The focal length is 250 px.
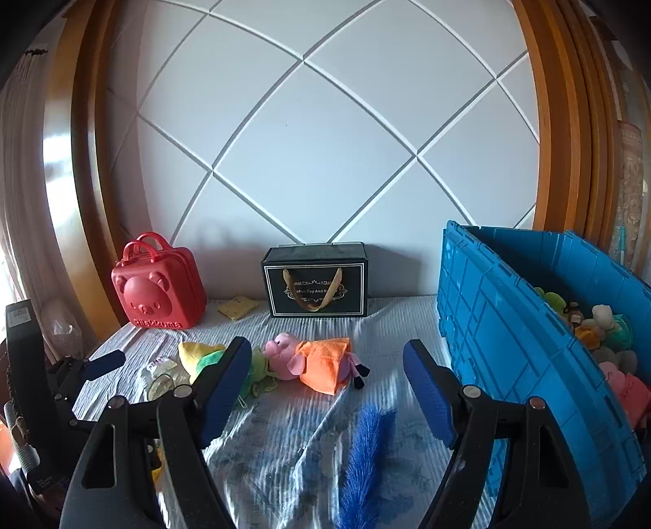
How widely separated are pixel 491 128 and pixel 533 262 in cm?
42.2

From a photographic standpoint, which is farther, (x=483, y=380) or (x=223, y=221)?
(x=223, y=221)

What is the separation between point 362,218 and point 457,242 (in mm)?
347

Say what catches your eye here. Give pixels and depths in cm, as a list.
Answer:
- blue feather [366, 456]: 32.0 cm
- yellow plush [195, 354]: 46.5 cm
- blue crate [525, 346]: 19.6 cm

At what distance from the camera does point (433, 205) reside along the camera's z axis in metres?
0.68

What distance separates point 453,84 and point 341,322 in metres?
0.79

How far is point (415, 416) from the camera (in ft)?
1.33

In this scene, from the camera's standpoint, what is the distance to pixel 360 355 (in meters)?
0.57

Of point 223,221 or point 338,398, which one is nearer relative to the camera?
point 338,398

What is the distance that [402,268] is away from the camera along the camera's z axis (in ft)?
2.54

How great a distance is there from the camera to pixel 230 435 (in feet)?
1.25

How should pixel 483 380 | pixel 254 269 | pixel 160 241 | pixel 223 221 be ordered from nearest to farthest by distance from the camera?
pixel 483 380, pixel 160 241, pixel 223 221, pixel 254 269

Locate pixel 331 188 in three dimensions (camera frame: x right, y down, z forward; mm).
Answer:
(17, -245, 674)

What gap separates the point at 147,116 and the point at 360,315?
972 millimetres

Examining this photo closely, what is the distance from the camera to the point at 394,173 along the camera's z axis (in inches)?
25.32

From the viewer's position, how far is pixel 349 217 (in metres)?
0.71

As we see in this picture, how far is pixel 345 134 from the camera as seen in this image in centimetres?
60.3

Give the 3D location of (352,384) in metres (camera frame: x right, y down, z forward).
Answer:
(0.058, 0.230, 0.491)
